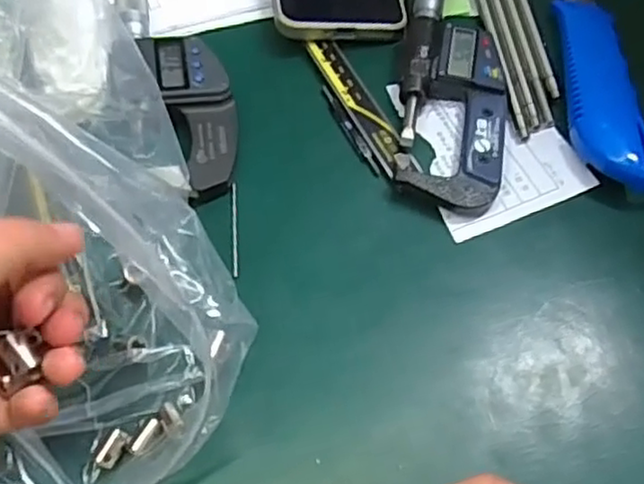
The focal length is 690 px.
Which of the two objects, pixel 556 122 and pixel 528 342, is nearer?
pixel 528 342

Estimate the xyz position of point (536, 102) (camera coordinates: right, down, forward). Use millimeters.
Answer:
(114, -74, 362)

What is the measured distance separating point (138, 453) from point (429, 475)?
0.380ft

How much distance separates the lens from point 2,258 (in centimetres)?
22.5

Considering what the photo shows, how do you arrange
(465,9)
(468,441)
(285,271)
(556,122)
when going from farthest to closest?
(465,9)
(556,122)
(285,271)
(468,441)

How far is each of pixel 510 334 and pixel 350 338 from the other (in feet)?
0.23

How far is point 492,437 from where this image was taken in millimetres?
280

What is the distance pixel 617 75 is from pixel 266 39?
0.19m

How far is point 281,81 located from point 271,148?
0.04 m

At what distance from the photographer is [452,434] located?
28.2 cm

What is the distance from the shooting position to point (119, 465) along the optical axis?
0.28m

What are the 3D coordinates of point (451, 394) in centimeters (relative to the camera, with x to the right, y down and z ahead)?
(5.5, 6.4, 29.0)

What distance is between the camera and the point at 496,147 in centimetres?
34.0

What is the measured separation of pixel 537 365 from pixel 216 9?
0.27m

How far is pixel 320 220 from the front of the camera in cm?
33.7

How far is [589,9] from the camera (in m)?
0.38

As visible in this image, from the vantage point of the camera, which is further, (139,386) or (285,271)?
(285,271)

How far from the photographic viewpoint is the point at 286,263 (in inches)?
12.82

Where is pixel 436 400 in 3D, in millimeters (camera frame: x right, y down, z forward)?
(48, 67, 290)

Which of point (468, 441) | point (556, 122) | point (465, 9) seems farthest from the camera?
point (465, 9)

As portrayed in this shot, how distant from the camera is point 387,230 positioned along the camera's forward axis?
1.097ft

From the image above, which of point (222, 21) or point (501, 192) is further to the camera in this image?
point (222, 21)

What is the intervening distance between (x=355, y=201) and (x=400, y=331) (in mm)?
71
